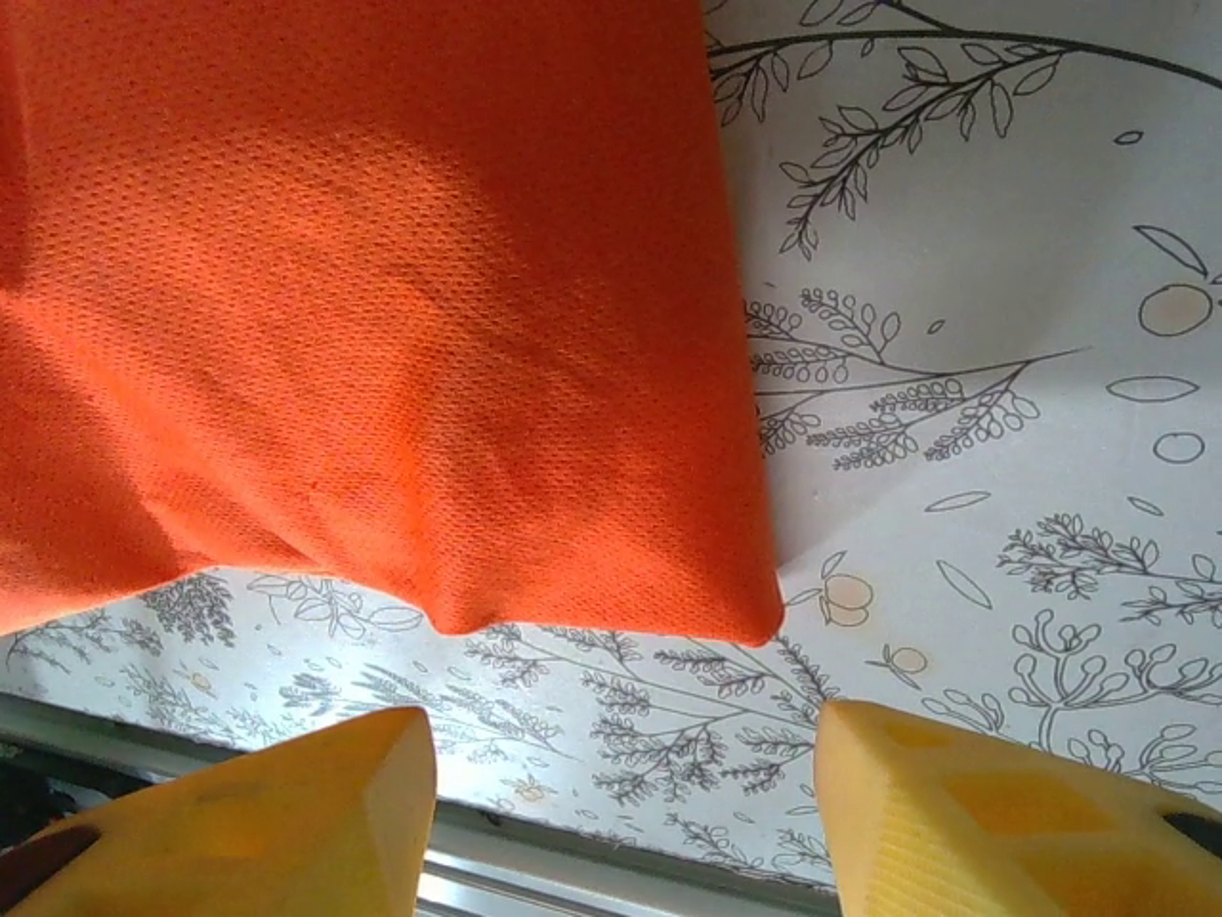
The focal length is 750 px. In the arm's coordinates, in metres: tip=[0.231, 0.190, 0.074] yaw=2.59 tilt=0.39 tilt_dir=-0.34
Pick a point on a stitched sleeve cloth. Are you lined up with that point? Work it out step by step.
Stitched sleeve cloth: pixel (482, 209)
Going straight down, the gripper lands at: (717, 543)
Offset right in the image ≈ -0.035 m
Offset up in the image ≈ 0.056 m
Image right, in the arm's axes = (cos(yaw), sin(yaw)) = (cos(2.59), sin(2.59)) = (-0.852, 0.524)
Image up, in the arm's axes = (-sin(yaw), cos(yaw)) = (-0.524, -0.852)
Move = offset right × image right + offset up × image up = -0.035 × (-0.852, 0.524) + 0.056 × (-0.524, -0.852) = (0.000, -0.066) m
New position = tip + move = (0.231, 0.190) + (0.000, -0.066) = (0.231, 0.124) m
Length of the move = √(0.000² + (-0.066)²) = 0.066 m
Lined up (within 0.02 m)? 0.066 ≥ 0.02, so no
